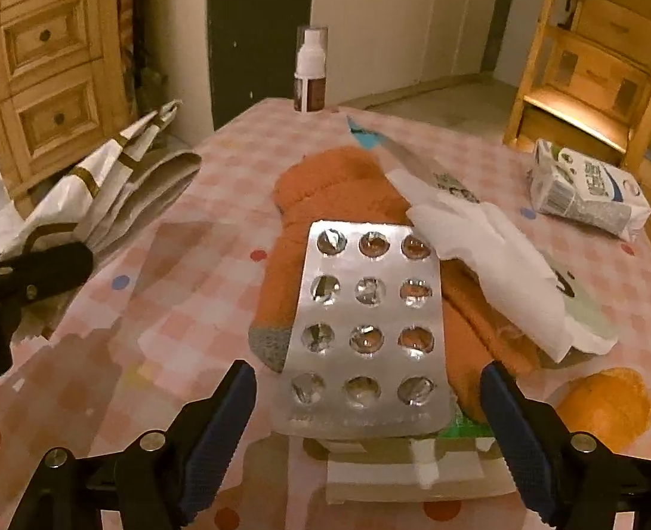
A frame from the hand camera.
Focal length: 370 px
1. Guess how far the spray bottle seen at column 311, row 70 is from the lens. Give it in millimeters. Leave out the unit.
330
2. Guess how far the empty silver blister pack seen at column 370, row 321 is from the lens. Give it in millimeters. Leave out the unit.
132
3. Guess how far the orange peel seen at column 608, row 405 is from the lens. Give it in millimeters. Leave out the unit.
108
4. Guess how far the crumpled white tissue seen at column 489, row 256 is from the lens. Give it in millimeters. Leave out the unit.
125
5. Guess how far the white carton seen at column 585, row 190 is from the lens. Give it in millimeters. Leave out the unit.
239
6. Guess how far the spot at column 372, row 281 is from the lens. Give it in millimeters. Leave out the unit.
143
